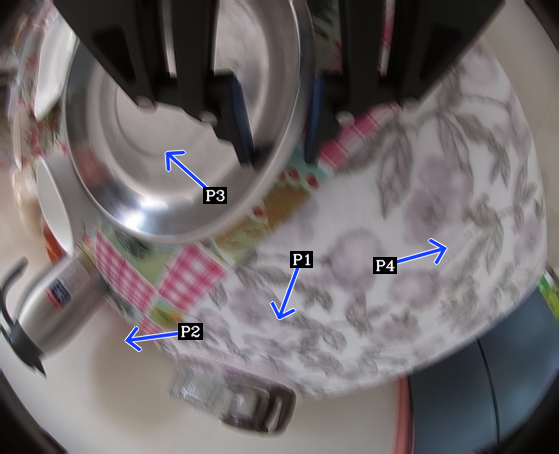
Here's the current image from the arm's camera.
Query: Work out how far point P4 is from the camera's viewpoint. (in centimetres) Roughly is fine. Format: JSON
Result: {"result_cm": 14}
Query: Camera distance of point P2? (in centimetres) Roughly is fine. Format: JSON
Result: {"result_cm": 34}
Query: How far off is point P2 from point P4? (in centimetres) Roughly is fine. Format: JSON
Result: {"result_cm": 59}
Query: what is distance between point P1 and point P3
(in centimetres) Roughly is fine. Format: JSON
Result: {"result_cm": 19}
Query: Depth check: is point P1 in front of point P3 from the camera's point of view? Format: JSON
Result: {"result": false}
